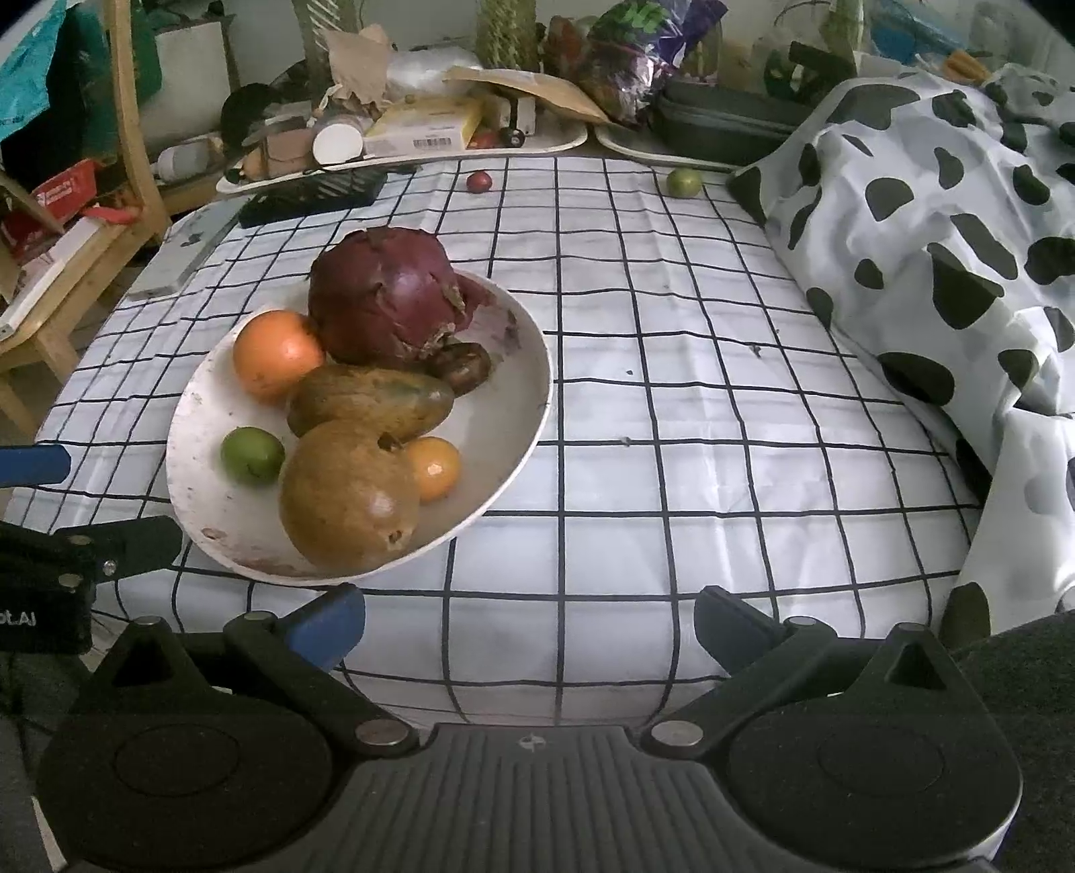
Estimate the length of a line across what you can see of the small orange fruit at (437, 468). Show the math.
Actual size ≈ 2.7 cm
Edges: (428, 436), (445, 496)
Size in the image = √((445 - 428)² + (496 - 436)²) = 62 px
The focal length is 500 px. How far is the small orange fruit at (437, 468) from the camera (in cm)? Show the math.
Depth = focal length × actual size / size in the image = 500 × 2.7 / 62 = 21.8 cm
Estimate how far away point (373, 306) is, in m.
0.214
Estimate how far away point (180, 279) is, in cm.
34.9
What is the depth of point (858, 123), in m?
0.287
